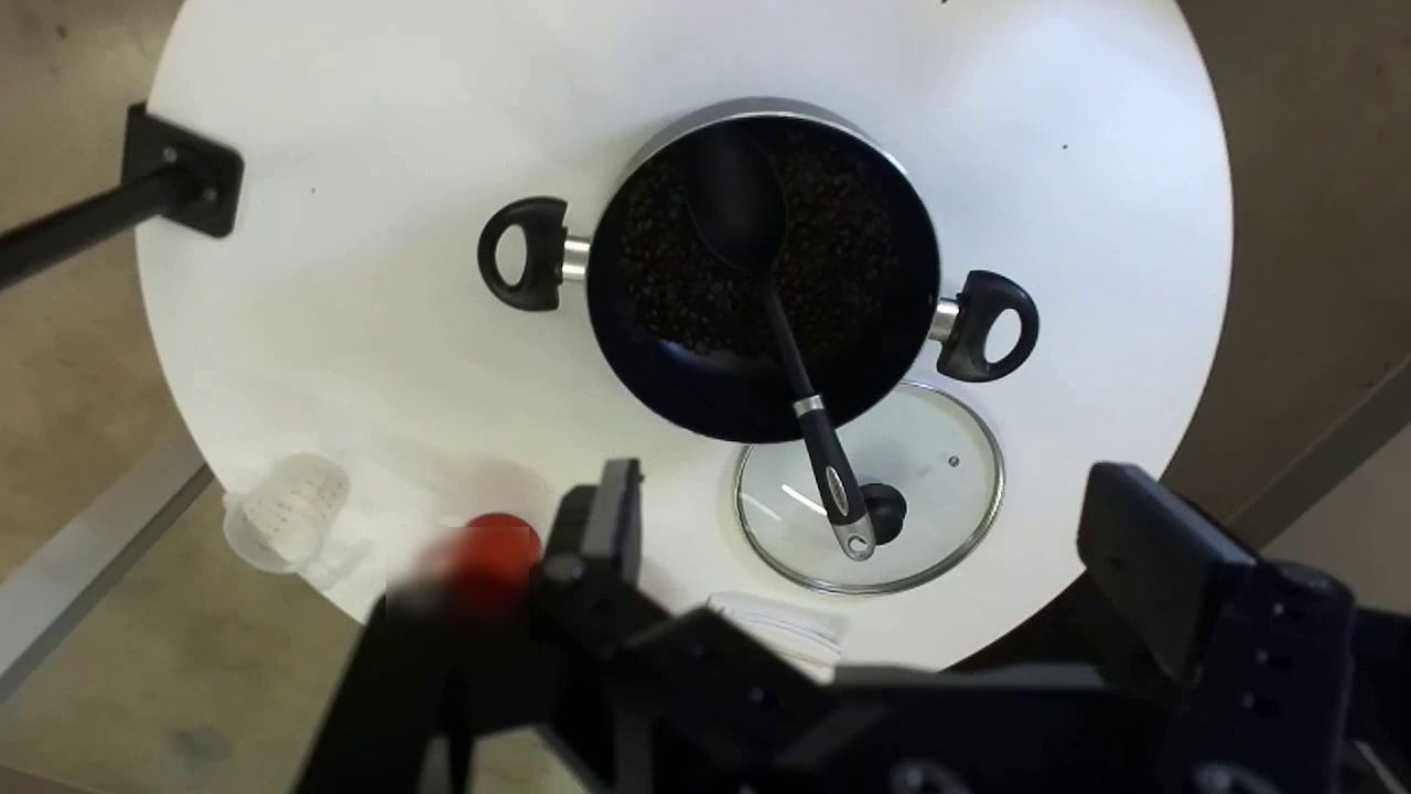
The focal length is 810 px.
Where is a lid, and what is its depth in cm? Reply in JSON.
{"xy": [932, 502], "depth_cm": 75.4}
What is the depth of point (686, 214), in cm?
62.6
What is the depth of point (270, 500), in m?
0.76
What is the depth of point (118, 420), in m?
1.70
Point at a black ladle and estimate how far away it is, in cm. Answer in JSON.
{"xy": [788, 342], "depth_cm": 59.2}
